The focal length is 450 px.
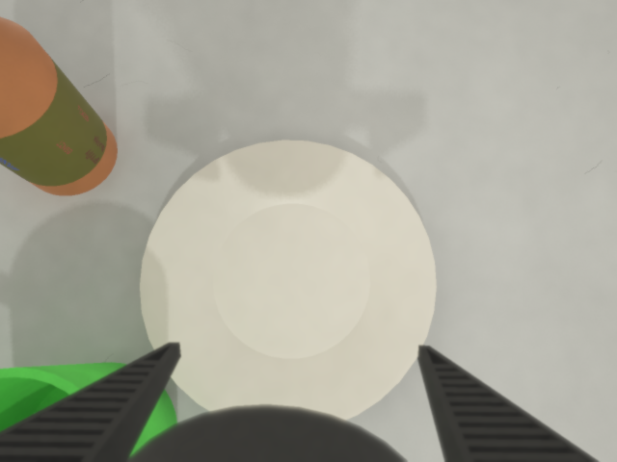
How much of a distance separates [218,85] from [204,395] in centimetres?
17.4

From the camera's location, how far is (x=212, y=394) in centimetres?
21.1

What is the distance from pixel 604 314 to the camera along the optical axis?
0.241m

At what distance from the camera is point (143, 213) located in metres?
0.248

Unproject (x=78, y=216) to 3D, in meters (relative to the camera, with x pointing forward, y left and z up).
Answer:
(0.246, 0.122, 0.008)

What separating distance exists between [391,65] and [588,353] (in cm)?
20.4

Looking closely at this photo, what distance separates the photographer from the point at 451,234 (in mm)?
250

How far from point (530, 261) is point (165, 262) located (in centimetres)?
20.0

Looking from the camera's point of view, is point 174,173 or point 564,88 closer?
point 174,173

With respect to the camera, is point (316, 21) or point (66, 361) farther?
point (316, 21)

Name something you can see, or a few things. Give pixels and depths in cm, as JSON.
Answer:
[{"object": "plate", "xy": [289, 280], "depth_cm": 23.7}, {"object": "bottle", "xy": [13, 101], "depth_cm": 17.5}]

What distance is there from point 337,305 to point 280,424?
170mm

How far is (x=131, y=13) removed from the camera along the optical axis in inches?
11.05

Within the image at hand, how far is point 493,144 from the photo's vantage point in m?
0.266

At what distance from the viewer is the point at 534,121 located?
272 millimetres

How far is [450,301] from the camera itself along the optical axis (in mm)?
240

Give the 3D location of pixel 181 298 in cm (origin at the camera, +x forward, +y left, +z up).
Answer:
(22.5, 6.3, -3.4)

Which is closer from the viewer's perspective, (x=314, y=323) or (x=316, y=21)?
(x=314, y=323)
